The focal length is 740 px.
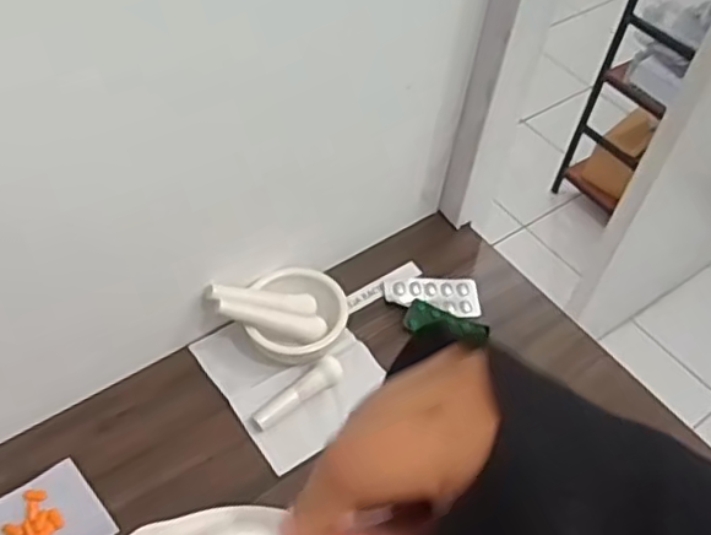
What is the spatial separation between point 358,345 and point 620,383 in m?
0.259

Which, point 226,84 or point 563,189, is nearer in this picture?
point 226,84

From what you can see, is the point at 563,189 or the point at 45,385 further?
the point at 563,189

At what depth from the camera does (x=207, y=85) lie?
629mm

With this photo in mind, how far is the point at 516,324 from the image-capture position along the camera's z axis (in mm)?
751

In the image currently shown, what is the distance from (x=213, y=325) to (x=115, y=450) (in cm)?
14.0

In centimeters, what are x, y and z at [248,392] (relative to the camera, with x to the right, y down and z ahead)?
(-9.8, 11.4, 67.8)

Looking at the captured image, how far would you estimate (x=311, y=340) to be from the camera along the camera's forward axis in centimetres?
70.2

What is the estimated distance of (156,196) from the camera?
66.1 centimetres

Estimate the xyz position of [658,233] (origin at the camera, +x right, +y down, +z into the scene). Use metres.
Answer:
(0.723, -0.080, 1.770)

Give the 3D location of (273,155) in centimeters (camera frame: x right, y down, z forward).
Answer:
(-7.3, -10.1, 66.8)

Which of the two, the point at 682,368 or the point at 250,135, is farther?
the point at 682,368

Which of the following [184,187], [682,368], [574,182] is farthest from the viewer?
[574,182]

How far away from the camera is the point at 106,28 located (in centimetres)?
60.0

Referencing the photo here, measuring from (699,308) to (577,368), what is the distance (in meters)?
1.203

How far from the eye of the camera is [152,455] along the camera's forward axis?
0.650 metres

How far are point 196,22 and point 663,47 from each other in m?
1.287

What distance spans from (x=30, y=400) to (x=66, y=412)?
0.047 meters

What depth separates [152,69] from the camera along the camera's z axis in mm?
617

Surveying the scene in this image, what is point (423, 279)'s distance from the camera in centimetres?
78.4

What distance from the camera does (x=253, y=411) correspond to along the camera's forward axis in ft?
2.191

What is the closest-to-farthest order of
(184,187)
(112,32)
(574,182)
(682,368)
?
(112,32), (184,187), (682,368), (574,182)
